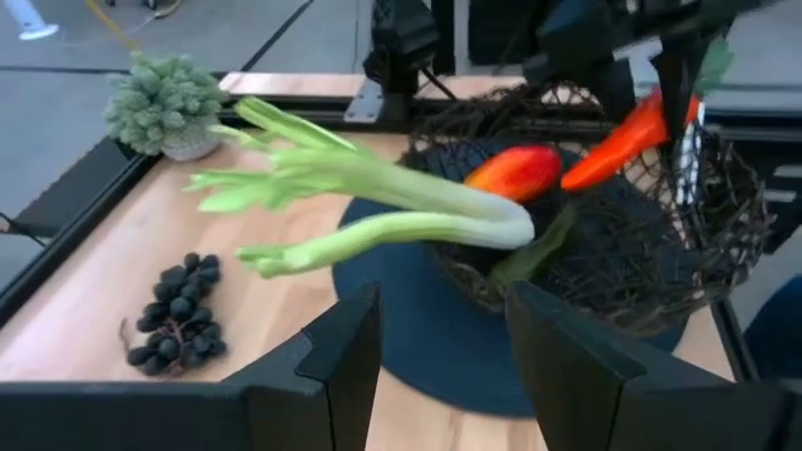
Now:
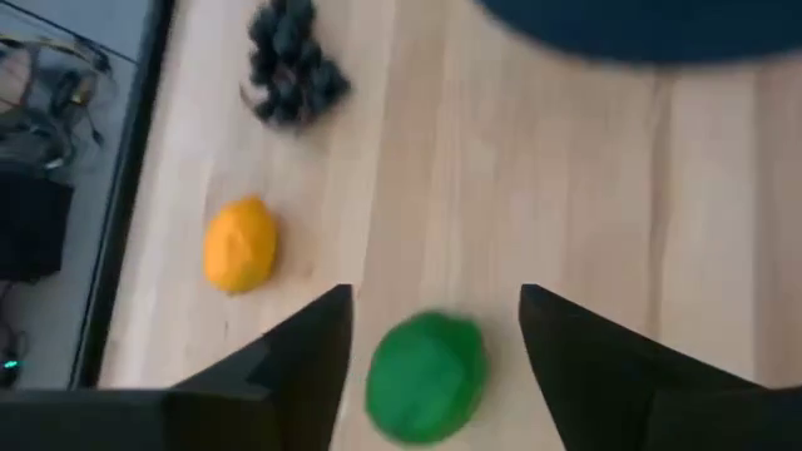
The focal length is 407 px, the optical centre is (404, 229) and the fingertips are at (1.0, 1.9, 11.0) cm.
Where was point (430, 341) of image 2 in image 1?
out of view
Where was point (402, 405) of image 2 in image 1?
out of view
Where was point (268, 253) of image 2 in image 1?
out of view
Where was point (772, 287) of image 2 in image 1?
out of view
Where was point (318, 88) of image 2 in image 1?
[197, 350]
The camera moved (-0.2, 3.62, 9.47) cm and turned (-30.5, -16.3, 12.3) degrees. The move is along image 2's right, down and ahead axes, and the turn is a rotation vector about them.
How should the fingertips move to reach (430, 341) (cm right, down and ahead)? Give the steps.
In image 1: out of view, so can't triangulate
Depth ≈ 21.9 cm
Right of the camera = (x − centre x) × depth ÷ focal length = (430 − 404) × 21.9 ÷ 407 = 1.4 cm
Down from the camera = (y − centre y) × depth ÷ focal length = (341 − 229) × 21.9 ÷ 407 = 6.0 cm
Offset = (right, down, depth) − fingertips = (1.4, 6.0, 21.9) − (1.0, 1.9, 11.0) = (0.4, 4.1, 10.9) cm
Between the fingers? no
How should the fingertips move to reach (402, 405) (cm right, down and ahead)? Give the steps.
In image 1: out of view, so can't triangulate
Depth ≈ 22.5 cm
Right of the camera = (x − centre x) × depth ÷ focal length = (402 − 404) × 22.5 ÷ 407 = -0.1 cm
Down from the camera = (y − centre y) × depth ÷ focal length = (405 − 229) × 22.5 ÷ 407 = 9.7 cm
Offset = (right, down, depth) − fingertips = (-0.1, 9.7, 22.5) − (1.0, 1.9, 11.0) = (-1.1, 7.8, 11.5) cm
Between the fingers? no
